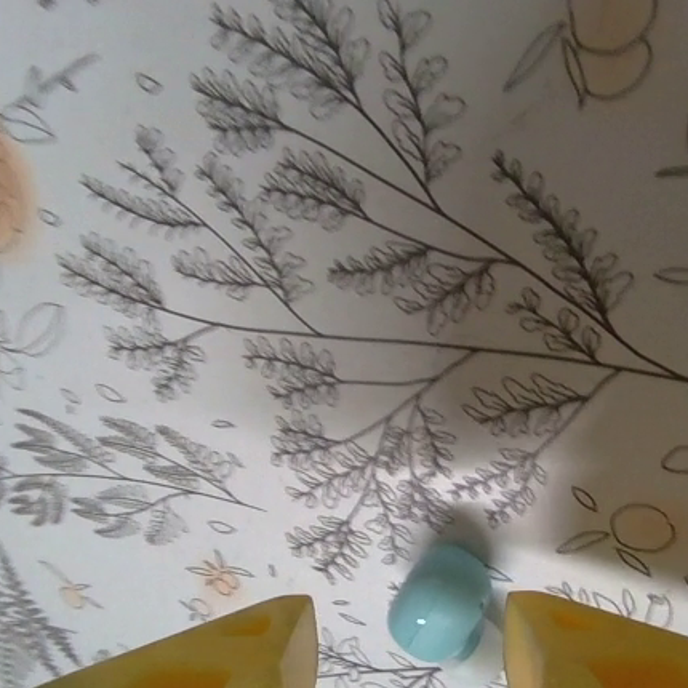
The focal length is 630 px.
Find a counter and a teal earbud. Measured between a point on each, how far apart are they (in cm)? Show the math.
Counter: pixel (367, 239), depth ≈ 9.3 cm
Teal earbud: pixel (440, 602), depth ≈ 10.1 cm
Gap in the image plane ≈ 5.8 cm
Depth gap = 10.1 − 9.3 = 0.8 cm
Distance = √(gap in the image plane² + depth gap²) = √(5.8² + 0.8²) = 5.9 cm
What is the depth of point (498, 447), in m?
0.099
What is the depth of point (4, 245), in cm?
12.6
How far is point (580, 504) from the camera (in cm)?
9.7
